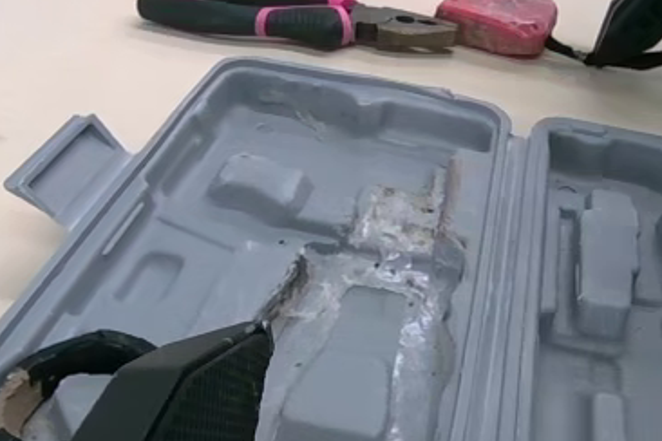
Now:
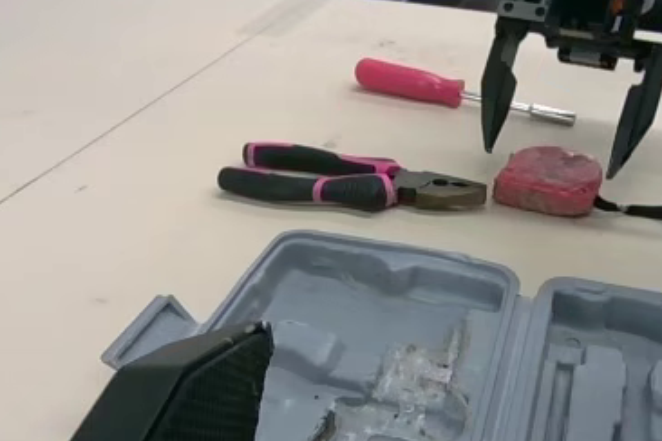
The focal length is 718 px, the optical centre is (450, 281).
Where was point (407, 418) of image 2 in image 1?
[391, 267]
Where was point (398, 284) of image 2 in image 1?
[368, 123]
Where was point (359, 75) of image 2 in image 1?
out of view
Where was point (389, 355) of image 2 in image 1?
[364, 197]
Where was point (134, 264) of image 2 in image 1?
[39, 96]
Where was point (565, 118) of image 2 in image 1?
out of view
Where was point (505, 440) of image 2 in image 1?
[512, 287]
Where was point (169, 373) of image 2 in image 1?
on the gripper
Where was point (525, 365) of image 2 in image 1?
[525, 209]
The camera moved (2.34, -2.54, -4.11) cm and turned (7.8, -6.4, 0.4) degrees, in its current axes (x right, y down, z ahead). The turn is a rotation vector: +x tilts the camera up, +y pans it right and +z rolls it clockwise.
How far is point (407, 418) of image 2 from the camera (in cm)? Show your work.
Match in image 1: (391, 267)
Lens distortion: small
With the camera's turn undone = (391, 267) rotated by (-7.8, 6.4, -0.4) degrees = (472, 365)
Shift in x = 472 − 407 = 65 px
Pixels from centre = 472 − 450 = 22 px
Depth = (focal length × move right − pixels from centre × move ahead) ÷ shift = (718 × 2.34 − 22 × (-4.11)) ÷ 65 = (1680.12 − (-90.42)) ÷ 65 = 1770.54 ÷ 65 = 27.2 cm
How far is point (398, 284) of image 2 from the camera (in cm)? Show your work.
Match in image 1: (368, 123)
Lens distortion: small
With the camera's turn undone = (368, 123) rotated by (-7.8, 6.4, -0.4) degrees = (449, 224)
Shift in y = 224 − 284 = -60 px
Pixels from centre = 224 − 281 = -57 px
Depth = (focal length × move down − pixels from centre × move ahead) ÷ shift = (718 × (-2.54) − (-57) × (-4.11)) ÷ (-60) = (-1823.72 − 234.27) ÷ (-60) = -2057.99 ÷ (-60) = 34.3 cm
